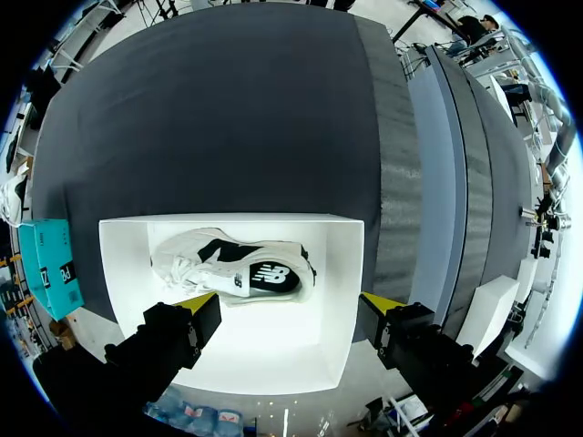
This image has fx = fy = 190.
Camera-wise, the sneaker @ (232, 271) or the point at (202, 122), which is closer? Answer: sneaker @ (232, 271)
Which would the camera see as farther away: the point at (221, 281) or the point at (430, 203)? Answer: point at (430, 203)
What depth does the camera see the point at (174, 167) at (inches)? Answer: 12.5
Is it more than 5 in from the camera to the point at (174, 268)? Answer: yes
